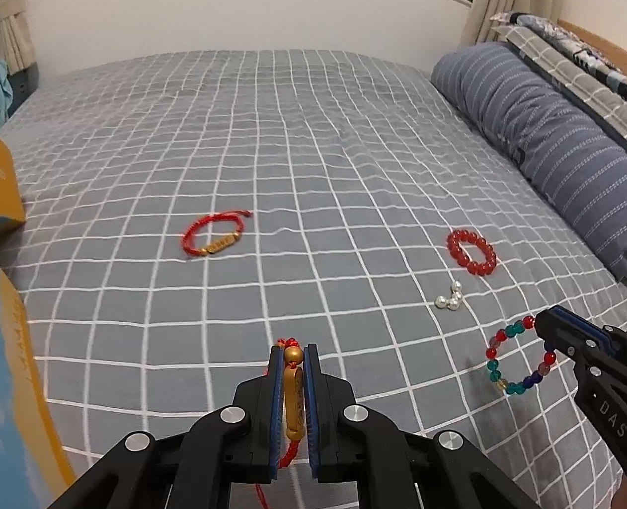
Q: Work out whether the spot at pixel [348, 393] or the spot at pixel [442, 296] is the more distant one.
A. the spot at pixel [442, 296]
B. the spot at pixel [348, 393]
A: A.
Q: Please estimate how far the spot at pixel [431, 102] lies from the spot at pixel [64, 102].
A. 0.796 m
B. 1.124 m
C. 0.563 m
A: B.
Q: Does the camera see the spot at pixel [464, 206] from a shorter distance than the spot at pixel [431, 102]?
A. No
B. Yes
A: B.
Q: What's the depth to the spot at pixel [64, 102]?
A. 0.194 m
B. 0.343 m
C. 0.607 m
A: C.
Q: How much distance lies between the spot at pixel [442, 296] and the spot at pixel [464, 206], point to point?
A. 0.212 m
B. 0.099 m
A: A.
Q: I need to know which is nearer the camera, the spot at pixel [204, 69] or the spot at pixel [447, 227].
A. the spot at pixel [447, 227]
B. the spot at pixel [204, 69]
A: A.
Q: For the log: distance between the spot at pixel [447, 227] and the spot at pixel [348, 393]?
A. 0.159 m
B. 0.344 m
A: B.
